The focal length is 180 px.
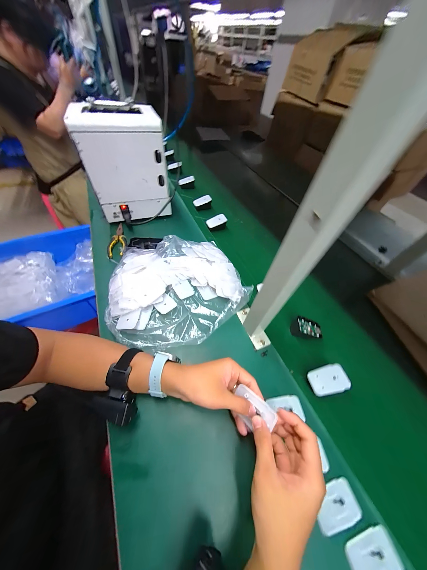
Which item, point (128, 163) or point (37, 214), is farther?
point (37, 214)

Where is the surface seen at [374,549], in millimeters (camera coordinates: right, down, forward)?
(222, 363, 252)

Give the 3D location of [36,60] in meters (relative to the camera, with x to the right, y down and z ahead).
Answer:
(-0.759, -0.962, 0.783)

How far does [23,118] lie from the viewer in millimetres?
857

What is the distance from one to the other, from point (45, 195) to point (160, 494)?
154.1cm

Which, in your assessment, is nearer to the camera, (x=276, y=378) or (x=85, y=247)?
(x=276, y=378)

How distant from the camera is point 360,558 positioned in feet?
0.807

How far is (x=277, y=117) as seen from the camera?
1.596 metres

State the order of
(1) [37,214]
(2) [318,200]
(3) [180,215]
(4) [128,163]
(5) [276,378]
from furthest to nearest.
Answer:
(1) [37,214] → (3) [180,215] → (4) [128,163] → (5) [276,378] → (2) [318,200]

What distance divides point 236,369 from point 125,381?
179mm

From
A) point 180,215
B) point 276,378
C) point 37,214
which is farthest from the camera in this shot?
point 37,214

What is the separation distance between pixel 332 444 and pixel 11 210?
282.0cm

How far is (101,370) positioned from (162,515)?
0.222 m

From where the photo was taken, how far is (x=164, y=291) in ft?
1.490

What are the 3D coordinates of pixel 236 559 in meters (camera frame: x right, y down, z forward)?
(0.030, 0.350, 0.233)

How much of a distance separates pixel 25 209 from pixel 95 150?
2.147 m

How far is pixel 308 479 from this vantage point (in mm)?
205

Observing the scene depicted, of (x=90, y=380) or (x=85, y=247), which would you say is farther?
(x=85, y=247)

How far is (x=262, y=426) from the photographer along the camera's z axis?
0.813 ft

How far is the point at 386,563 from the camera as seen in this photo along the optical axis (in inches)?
9.66

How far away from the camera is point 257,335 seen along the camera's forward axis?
42.2 cm

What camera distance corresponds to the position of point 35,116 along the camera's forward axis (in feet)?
2.699

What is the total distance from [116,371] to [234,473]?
0.248 meters
